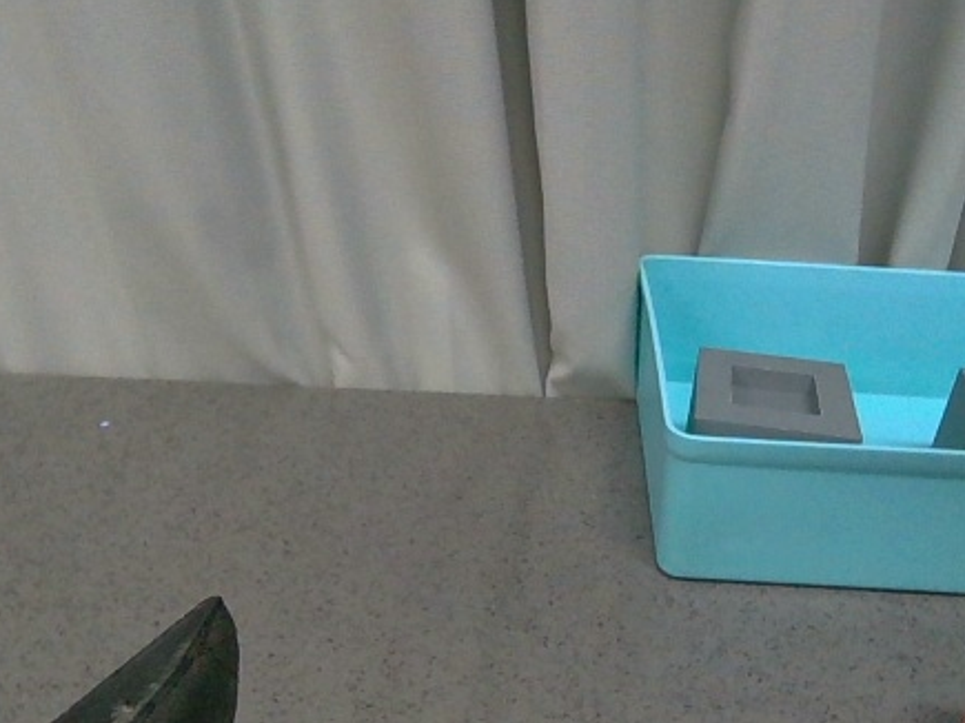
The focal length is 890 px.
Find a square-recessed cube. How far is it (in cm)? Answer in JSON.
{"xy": [766, 398], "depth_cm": 52.9}
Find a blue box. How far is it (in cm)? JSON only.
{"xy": [886, 511], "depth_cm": 46.0}
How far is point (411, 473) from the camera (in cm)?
58.7
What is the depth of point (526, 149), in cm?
58.7
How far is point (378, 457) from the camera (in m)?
0.601
